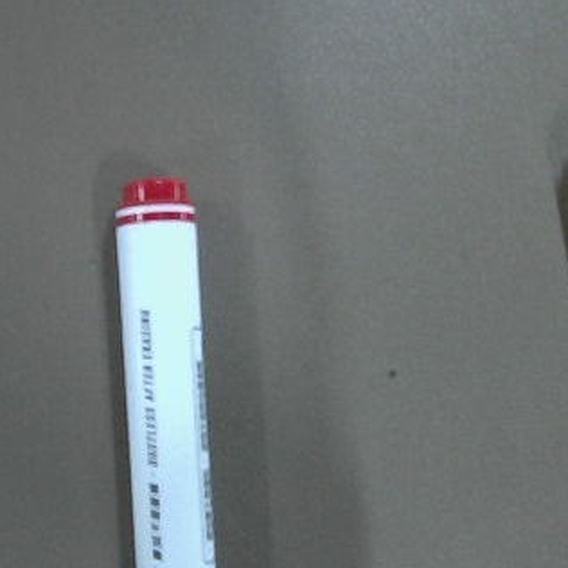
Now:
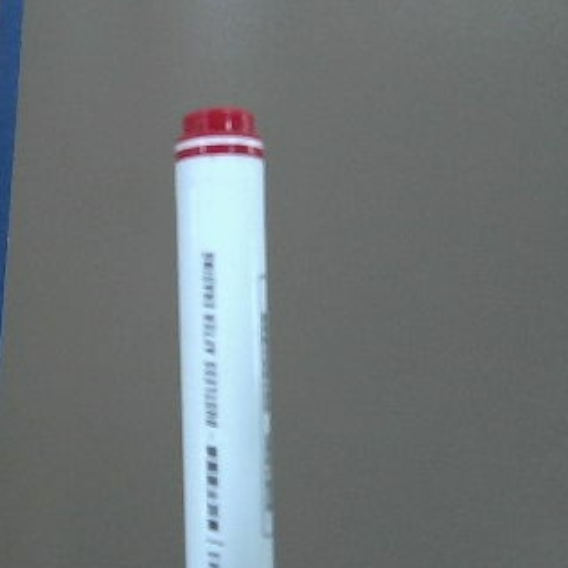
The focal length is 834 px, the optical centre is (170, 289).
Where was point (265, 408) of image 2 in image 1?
moved
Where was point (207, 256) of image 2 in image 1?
moved
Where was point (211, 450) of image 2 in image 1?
moved
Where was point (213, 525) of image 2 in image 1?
moved
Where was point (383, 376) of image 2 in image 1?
out of view
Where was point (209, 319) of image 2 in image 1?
moved
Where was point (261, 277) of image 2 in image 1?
moved
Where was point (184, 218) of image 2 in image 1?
moved
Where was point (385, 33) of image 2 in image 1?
out of view
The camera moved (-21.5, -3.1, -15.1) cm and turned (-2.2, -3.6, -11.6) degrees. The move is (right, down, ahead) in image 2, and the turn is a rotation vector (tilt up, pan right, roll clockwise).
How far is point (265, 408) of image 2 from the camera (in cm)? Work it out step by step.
Match in image 1: it moved, so can't triangulate
Depth: about 12.9 cm
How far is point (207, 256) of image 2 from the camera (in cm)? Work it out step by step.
Match in image 1: it moved, so can't triangulate
Depth: about 12.7 cm
